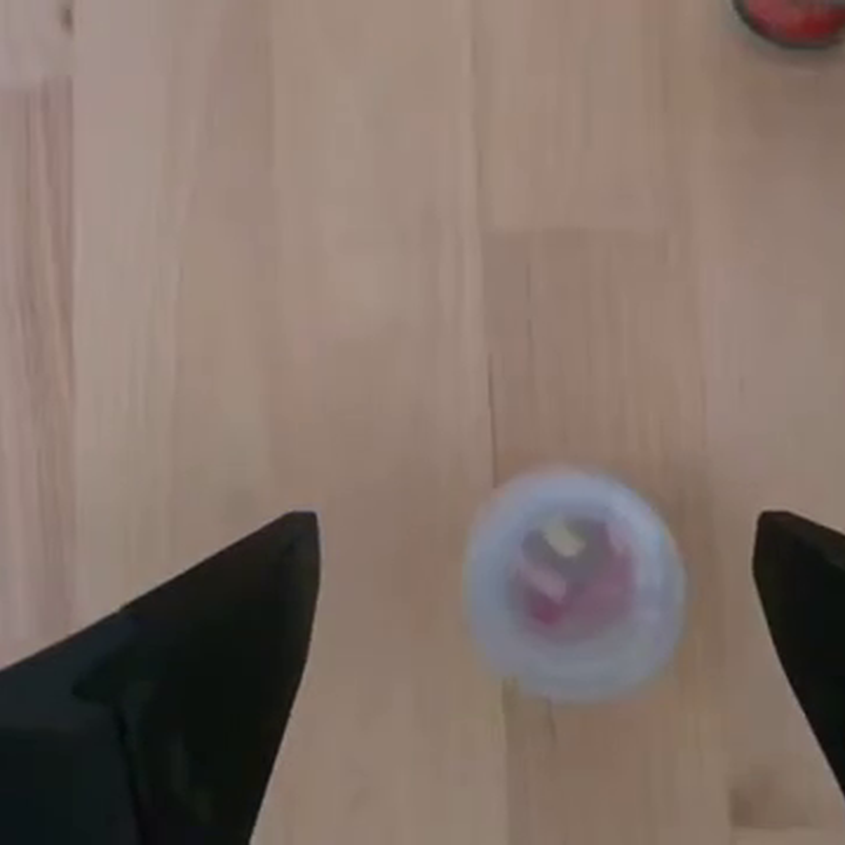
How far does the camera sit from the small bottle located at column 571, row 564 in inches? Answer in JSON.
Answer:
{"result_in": 4.2}
